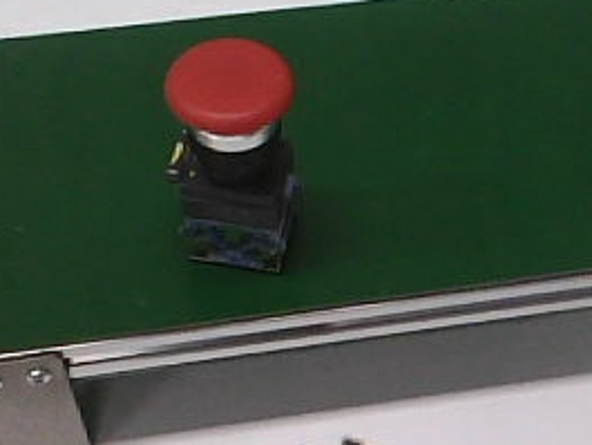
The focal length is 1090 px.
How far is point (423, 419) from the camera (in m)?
0.418
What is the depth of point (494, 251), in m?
0.376
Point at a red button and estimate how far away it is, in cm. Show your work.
Pixel: (231, 86)
Edge pixels: (166, 87), (293, 87)
Size in the image = 293 - 166 = 127 px
True size ≈ 3.7 cm
Distance from the camera = focal length × true size / size in the image = 1090 × 3.7 / 127 = 31.8 cm
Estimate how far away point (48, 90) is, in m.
0.421
